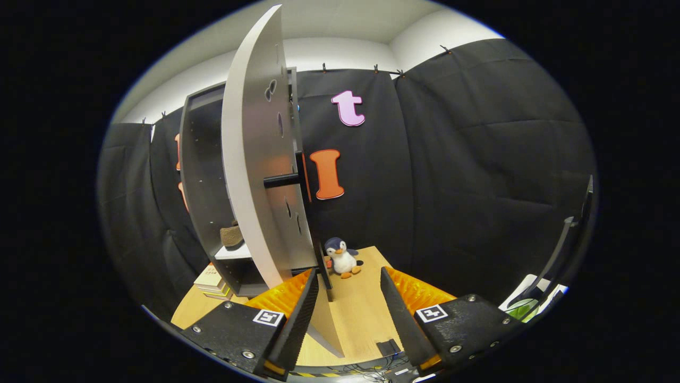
**How far into the scene is the tall dark grey shoe cabinet located at (204, 175), counting from the camera (cm)? Digits only.**
43.9

**How far into the scene is the white shelf located at (234, 254), counting from the camera (cm)? Digits only.**
42.1

**How far into the scene is the surface at (375, 72), counting from the camera (cm)? Digits only.**
87.3

**How far into the scene is the short black bar handle located at (281, 180), counting from the camera (cm)? Digits only.**
11.8

**How far into the scene is the surface at (378, 233), counting from the camera (cm)? Digits only.**
103.9

**How far into the scene is the surface at (433, 85), counting from the camera (cm)? Digits only.**
67.5

**Is the separation between the surface at (394, 276) and the camera under 30 cm? True or false?**
true

